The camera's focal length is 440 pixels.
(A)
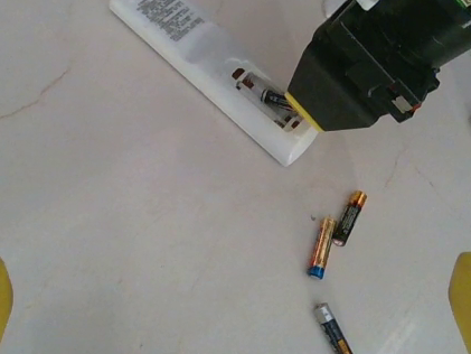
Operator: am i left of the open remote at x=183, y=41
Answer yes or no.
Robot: No
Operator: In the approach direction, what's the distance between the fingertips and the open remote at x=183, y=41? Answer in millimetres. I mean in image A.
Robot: About 245 millimeters.
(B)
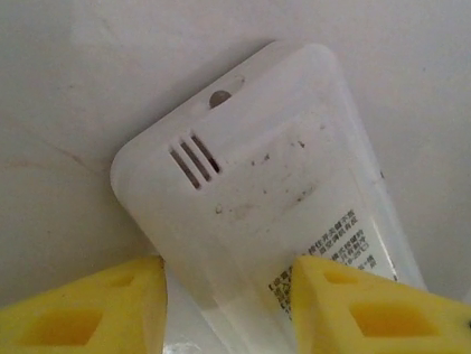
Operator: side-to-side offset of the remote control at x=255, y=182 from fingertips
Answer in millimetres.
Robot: About 5 millimeters right, I think.
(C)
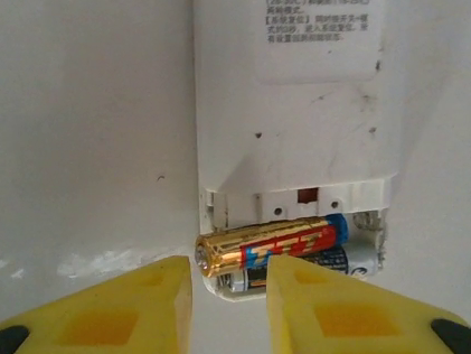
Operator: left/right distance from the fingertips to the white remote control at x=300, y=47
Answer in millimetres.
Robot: About 16 millimeters right.
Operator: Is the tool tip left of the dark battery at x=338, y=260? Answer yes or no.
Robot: Yes
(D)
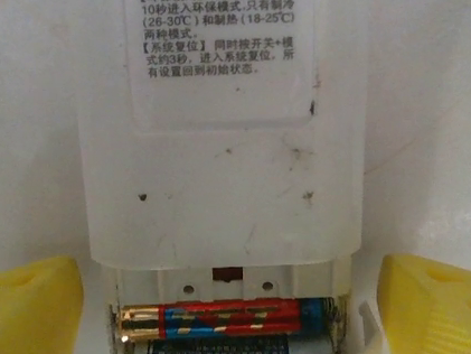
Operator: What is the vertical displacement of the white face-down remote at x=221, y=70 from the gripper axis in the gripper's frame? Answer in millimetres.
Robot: Go 46 millimeters up.
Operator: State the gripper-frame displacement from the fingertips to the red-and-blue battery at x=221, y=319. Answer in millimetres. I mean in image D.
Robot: 2 millimeters left, 2 millimeters down and 9 millimeters back in the hand's frame.
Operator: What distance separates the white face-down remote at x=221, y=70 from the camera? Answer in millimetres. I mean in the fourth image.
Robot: It's 75 millimeters away.
